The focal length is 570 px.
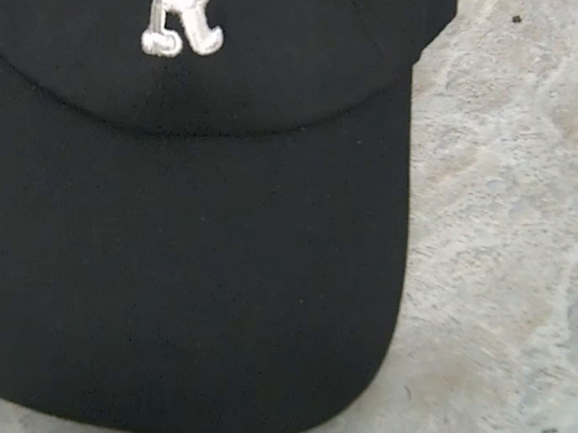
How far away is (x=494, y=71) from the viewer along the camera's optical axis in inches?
10.65

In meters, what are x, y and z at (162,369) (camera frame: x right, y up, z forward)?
(-0.035, -0.038, 0.153)

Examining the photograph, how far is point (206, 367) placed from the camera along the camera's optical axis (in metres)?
0.157

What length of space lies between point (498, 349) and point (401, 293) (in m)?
0.033

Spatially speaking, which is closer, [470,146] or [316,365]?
[316,365]

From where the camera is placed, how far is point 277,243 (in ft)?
0.583

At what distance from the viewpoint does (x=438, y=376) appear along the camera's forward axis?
0.191 metres

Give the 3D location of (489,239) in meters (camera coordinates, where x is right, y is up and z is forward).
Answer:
(0.066, -0.006, 0.221)

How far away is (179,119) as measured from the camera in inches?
6.62

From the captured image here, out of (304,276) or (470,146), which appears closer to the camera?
(304,276)

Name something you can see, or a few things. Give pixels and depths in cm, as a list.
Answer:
- black caps (162,168): 17.1 cm

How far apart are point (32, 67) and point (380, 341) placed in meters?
0.137

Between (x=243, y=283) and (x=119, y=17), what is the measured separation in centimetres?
8.4

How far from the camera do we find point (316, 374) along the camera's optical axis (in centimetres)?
17.0

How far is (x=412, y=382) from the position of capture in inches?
7.41

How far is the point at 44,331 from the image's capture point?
0.492ft

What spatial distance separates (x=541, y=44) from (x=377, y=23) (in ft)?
0.367
